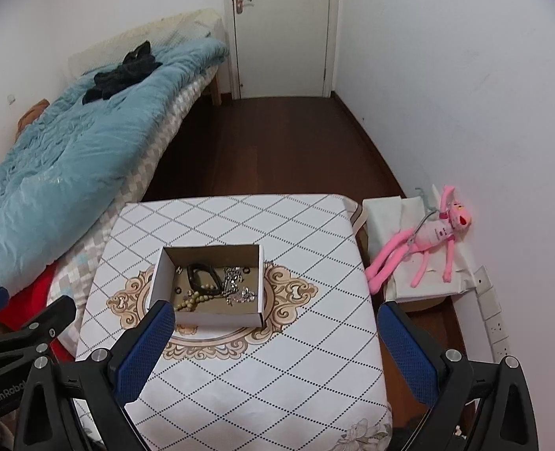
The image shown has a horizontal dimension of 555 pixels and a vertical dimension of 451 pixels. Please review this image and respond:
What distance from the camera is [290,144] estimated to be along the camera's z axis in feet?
4.940

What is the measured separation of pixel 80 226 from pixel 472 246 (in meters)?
1.131

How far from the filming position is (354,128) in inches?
65.69

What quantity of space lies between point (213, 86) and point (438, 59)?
1.764m

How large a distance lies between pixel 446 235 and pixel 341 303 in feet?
1.794

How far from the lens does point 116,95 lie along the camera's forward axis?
950mm

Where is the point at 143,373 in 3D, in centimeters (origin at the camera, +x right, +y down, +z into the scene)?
(-5.1, 5.6, 6.9)

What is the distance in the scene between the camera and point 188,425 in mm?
257

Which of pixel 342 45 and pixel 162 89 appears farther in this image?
pixel 342 45

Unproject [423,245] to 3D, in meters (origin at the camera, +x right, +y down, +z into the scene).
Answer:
(0.508, 0.066, 0.734)

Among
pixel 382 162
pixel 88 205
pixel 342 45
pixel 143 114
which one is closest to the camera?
pixel 88 205

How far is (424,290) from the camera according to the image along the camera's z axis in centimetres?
64.8

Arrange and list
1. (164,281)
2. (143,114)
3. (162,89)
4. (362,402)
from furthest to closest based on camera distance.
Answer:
(162,89) → (143,114) → (164,281) → (362,402)

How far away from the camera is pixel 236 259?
1.373ft

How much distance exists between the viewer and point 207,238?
0.484 metres

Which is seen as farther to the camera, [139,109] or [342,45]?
[342,45]

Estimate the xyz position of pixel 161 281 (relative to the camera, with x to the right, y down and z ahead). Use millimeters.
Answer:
(-195, 92, 367)

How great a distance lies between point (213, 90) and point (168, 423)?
2.210 m

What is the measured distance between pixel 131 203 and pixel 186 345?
44.2 cm

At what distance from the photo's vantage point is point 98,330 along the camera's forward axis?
0.340 m

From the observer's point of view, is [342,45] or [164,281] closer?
[164,281]

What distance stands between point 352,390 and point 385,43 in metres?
1.486

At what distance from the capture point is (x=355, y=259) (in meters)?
0.452
